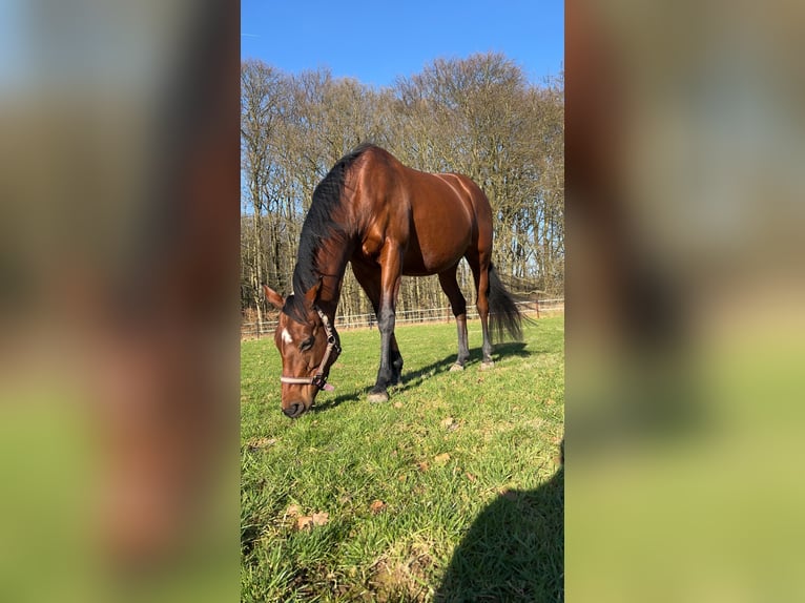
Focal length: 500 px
How far does the camera sit from the grazing horse at pixel (379, 257) (cm)? Tell me briefly. 331 centimetres from the camera.
